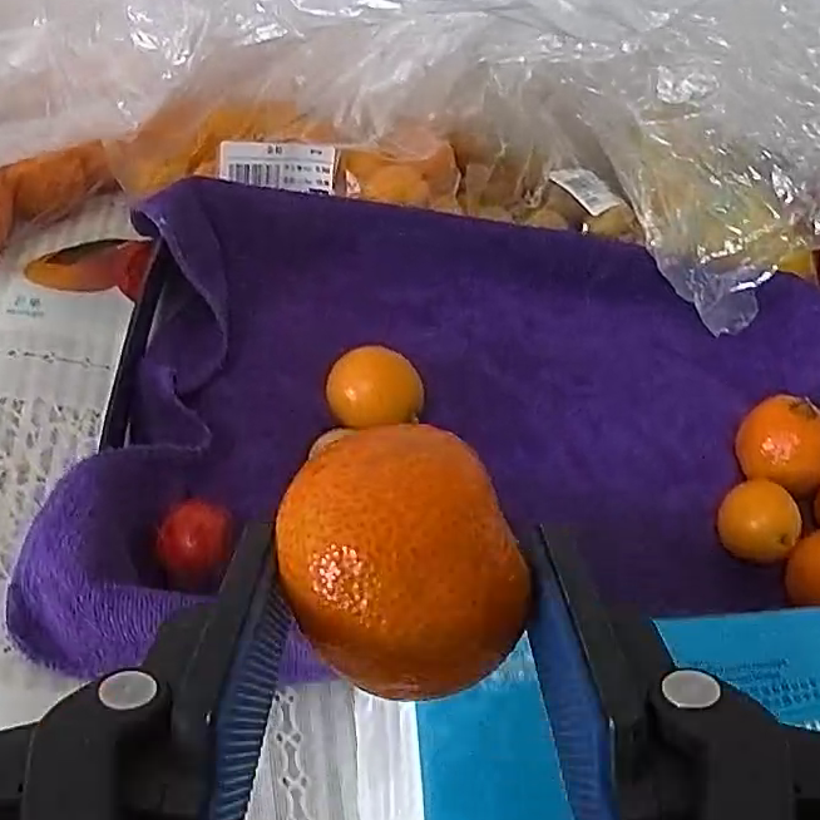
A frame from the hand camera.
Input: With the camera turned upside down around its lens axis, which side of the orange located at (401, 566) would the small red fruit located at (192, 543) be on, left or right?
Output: right
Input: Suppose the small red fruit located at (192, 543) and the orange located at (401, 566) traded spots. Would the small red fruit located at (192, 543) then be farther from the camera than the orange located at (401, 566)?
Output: no
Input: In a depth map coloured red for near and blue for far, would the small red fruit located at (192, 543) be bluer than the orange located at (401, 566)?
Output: yes
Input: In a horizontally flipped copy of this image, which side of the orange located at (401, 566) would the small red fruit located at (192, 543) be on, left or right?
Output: right
